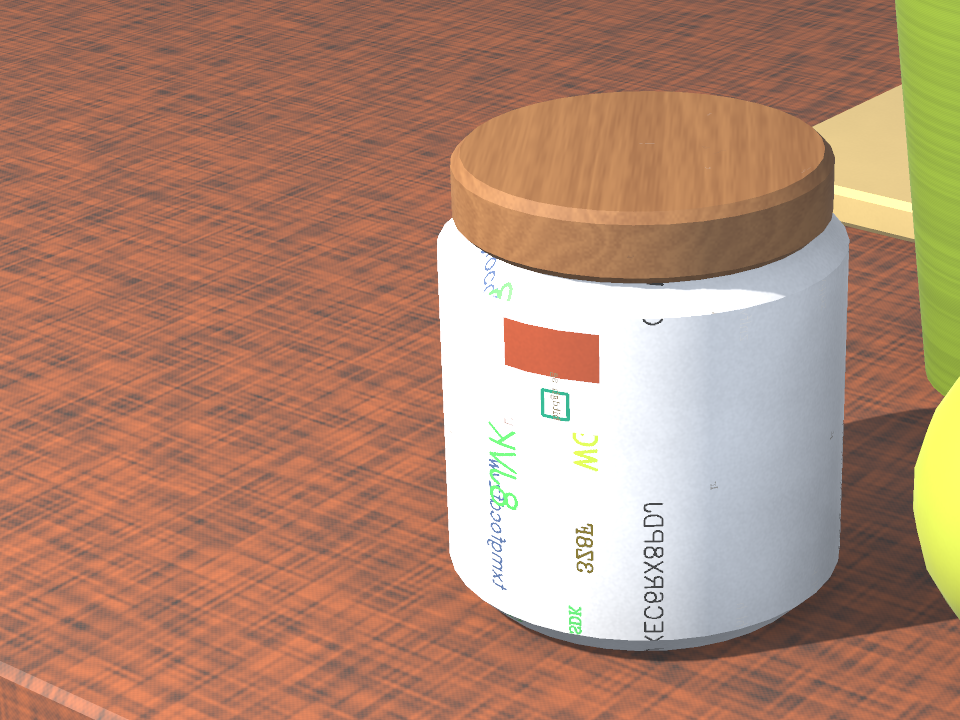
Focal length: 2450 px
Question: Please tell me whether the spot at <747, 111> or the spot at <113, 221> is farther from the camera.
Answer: The spot at <113, 221> is more distant.

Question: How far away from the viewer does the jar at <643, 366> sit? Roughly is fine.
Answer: About 48 centimeters.

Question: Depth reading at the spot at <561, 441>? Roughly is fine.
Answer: It's about 49 centimeters away.

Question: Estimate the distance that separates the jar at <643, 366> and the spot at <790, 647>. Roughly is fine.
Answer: Close to 7 centimeters.

